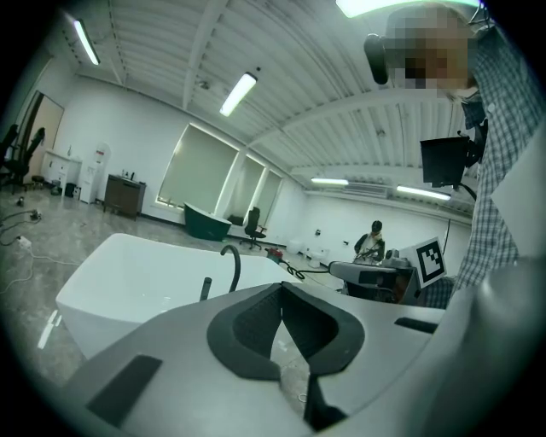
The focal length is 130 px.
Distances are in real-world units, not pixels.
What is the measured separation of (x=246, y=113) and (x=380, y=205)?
4.414 meters

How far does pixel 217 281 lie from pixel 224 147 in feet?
11.834

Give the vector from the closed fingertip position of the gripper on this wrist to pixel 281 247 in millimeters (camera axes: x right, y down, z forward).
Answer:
(160, 1219, 4856)

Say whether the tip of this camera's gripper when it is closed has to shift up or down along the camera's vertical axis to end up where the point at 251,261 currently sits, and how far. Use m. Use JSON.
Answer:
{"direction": "down", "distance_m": 0.449}

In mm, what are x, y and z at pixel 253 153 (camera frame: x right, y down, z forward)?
(-741, -2016, 3862)

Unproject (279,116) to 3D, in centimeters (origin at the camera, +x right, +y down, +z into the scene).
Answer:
(5.1, -200.1, 221.1)

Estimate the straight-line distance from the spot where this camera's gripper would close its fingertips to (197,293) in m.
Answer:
1.257

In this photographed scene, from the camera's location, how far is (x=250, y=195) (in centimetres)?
416.2

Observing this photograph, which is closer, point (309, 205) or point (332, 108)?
point (332, 108)

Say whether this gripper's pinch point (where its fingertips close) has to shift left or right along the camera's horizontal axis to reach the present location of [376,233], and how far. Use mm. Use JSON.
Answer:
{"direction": "right", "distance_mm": 1662}

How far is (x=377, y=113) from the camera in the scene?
1.230m

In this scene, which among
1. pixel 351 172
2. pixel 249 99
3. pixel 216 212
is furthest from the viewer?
pixel 216 212

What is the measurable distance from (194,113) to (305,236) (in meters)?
5.409

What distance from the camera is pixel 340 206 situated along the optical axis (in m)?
4.321

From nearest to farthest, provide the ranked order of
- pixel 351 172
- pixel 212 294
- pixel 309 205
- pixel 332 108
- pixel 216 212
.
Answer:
pixel 212 294 < pixel 332 108 < pixel 351 172 < pixel 216 212 < pixel 309 205

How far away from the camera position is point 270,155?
3.846 m

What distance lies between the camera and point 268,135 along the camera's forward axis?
2712 mm

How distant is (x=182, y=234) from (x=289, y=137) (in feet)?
10.680

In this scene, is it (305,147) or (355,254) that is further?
(355,254)

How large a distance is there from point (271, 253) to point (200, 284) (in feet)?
5.638

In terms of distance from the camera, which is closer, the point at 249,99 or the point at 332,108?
the point at 332,108

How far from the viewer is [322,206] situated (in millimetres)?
4893

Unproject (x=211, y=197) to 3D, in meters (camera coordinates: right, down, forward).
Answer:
(-1.905, -0.528, 3.469)

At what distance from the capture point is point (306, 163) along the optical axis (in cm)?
375.4

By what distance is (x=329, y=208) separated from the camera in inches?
182.56

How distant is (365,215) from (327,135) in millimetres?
2793

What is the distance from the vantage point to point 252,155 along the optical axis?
387.0cm
